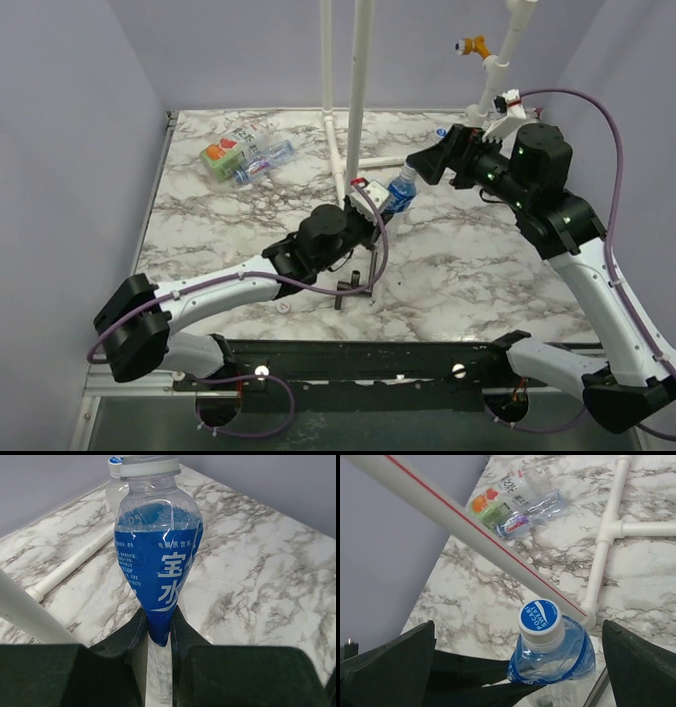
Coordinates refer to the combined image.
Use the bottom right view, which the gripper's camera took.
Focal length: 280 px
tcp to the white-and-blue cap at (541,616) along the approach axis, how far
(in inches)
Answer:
1.0 inches in the pointing direction.
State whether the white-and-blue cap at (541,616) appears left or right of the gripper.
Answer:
The white-and-blue cap at (541,616)? right.
